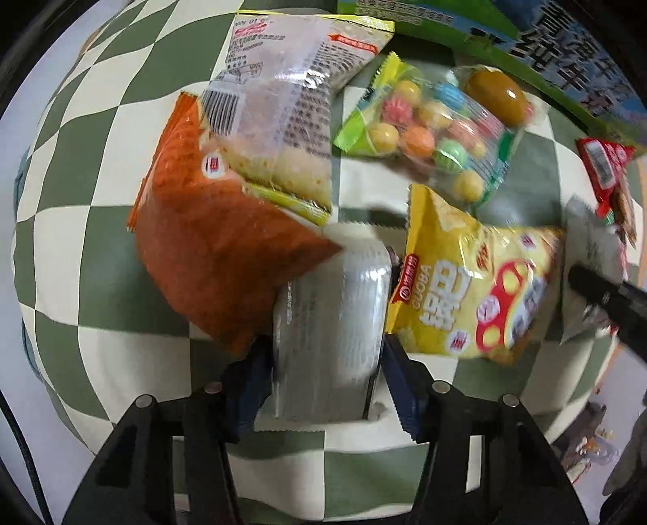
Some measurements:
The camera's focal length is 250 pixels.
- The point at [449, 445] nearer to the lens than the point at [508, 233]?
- Yes.
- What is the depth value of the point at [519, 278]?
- The point at [519, 278] sits 0.098 meters from the camera.
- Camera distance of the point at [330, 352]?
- The point at [330, 352] lies at roughly 0.092 meters from the camera.
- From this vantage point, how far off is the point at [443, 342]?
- The z-distance from the camera to the point at [443, 342] is 0.102 meters.
